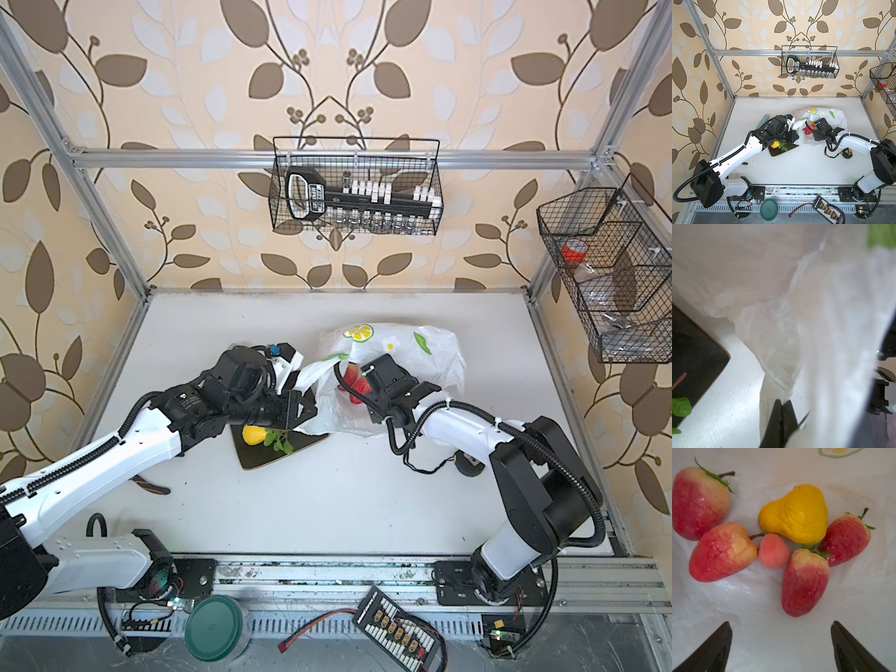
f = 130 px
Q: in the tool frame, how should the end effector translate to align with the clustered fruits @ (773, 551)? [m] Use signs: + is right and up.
[-0.006, +0.031]
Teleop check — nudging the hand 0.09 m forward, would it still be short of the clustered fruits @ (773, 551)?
Nope.
